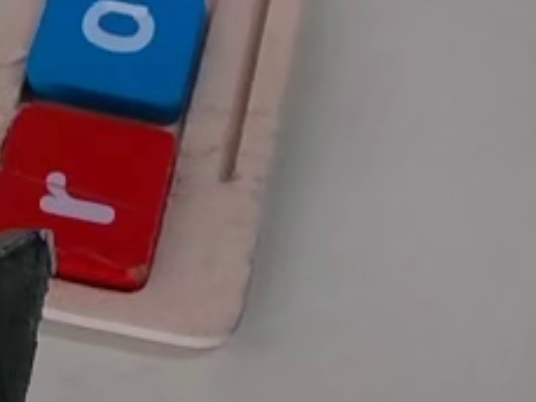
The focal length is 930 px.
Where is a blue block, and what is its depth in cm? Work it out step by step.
Pixel: (115, 50)
Endpoints: (40, 20), (197, 57)
Size in pixels = sqrt((197 - 40)^2 + (57 - 20)^2) = 161 px
Real size: about 3.0 cm
Distance from the camera = focal length * real size / size in pixels = 930 * 3.0 / 161 = 17.3 cm
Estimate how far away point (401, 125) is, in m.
0.188
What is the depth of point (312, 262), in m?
0.173
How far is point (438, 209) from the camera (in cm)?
18.2
